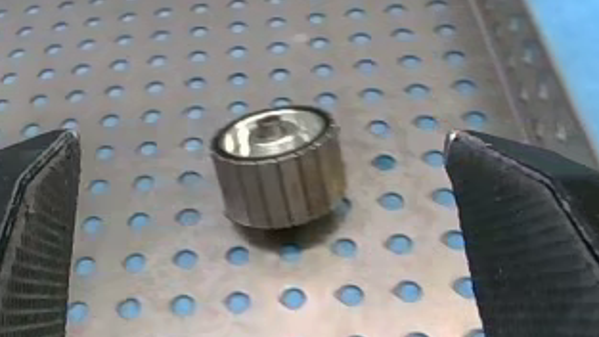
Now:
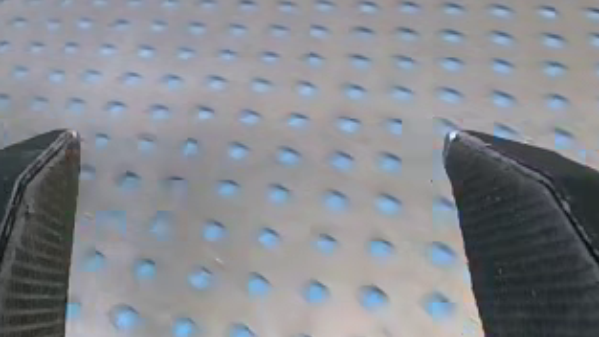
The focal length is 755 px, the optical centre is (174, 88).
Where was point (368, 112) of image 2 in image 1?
[67, 66]
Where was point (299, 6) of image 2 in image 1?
out of view
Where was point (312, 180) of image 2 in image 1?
[21, 123]
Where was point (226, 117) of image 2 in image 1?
out of view
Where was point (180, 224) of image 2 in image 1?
out of view
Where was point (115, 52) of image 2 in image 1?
out of view
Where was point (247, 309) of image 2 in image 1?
out of view
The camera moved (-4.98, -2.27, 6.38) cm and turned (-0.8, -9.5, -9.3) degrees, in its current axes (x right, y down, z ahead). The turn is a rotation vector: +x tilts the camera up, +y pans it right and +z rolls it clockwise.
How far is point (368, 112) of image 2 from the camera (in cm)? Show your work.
In image 1: (67, 66)
Lens distortion: small
With the camera's turn undone = (67, 66) rotated by (0.8, 9.5, 9.3) degrees = (198, 49)
Shift in x = 198 − 368 = -170 px
Pixels from centre = 198 − 174 = 24 px
Depth = (focal length × move right − pixels from centre × move ahead) / shift = (755 × (-4.98) − 24 × 6.38) / (-170) = (-3759.9 − 153.12) / (-170) = -3913.02 / (-170) = 23.0 cm
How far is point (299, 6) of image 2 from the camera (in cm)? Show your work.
In image 1: out of view, so can't triangulate
Depth by eye ≈ 27.8 cm
